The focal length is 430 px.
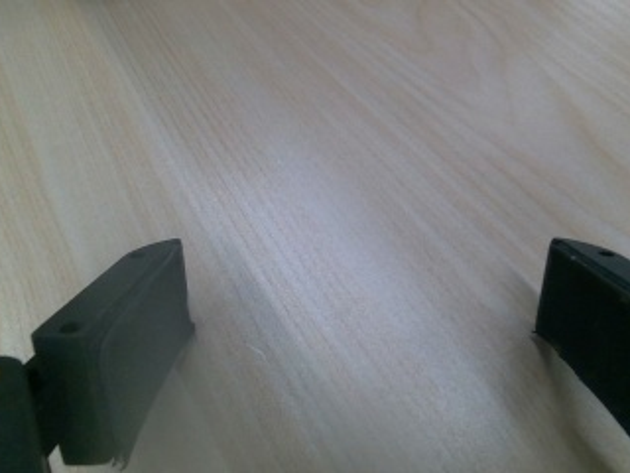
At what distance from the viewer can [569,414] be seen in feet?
0.36

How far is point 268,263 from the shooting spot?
0.13 meters

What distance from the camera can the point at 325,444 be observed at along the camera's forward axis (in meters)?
0.11

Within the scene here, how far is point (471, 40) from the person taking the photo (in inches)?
7.19

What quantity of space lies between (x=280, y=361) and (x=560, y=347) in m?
0.07

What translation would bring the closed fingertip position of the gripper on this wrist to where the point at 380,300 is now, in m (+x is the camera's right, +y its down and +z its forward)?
(0.008, 0.013, 0.015)

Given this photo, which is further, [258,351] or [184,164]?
[184,164]

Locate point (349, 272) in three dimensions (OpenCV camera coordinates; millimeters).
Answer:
(11, 11, 132)

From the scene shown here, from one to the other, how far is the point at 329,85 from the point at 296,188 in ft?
0.17

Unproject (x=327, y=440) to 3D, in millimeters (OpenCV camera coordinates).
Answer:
(3, 52, 110)

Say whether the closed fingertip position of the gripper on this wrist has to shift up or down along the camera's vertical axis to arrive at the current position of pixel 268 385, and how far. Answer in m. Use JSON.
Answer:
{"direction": "down", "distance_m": 0.034}

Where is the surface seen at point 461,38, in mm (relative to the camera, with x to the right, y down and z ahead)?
(64, -86, 183)

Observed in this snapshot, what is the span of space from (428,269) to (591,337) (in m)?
0.06

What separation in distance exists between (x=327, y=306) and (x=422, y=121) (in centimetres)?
8.1

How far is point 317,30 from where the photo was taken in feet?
0.61

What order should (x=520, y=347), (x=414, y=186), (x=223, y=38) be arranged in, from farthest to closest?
(x=223, y=38) > (x=414, y=186) > (x=520, y=347)

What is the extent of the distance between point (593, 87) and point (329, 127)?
0.355 feet

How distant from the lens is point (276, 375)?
11.8cm

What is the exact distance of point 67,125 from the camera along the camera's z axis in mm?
163

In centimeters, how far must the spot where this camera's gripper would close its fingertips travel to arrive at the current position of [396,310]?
2.4

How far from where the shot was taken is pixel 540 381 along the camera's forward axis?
0.12 m

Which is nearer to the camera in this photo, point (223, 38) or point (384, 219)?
point (384, 219)

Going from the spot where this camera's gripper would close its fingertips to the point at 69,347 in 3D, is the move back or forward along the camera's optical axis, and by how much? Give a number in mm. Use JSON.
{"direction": "back", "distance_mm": 52}

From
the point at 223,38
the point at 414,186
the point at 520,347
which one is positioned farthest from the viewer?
the point at 223,38

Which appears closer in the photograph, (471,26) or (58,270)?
(58,270)

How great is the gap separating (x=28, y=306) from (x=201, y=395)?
0.199 ft

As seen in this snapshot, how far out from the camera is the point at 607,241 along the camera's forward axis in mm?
135
